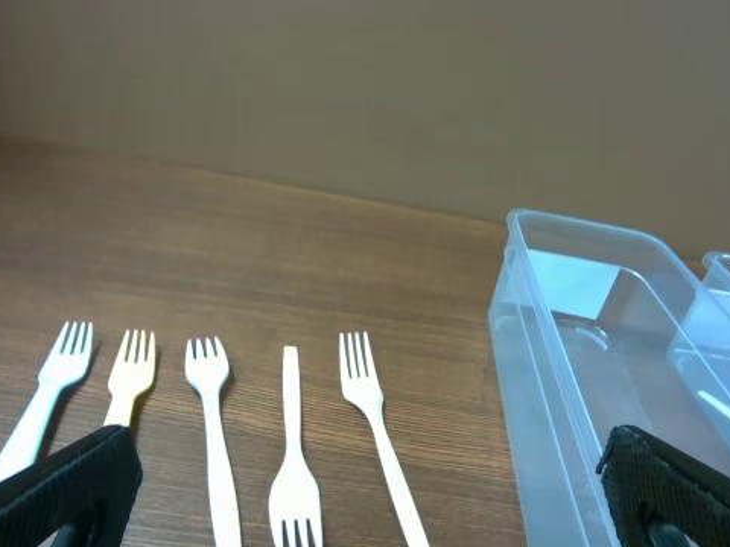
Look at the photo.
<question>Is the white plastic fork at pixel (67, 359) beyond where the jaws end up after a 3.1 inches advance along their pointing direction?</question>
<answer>yes</answer>
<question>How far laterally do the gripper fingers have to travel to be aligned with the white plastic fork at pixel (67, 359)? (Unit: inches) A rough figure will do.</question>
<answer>left 8</answer>
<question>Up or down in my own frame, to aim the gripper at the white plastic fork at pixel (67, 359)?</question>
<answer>down</answer>
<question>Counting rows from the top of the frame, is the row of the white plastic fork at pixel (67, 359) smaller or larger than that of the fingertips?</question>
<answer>smaller</answer>
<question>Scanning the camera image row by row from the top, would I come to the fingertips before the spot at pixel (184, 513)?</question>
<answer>yes</answer>
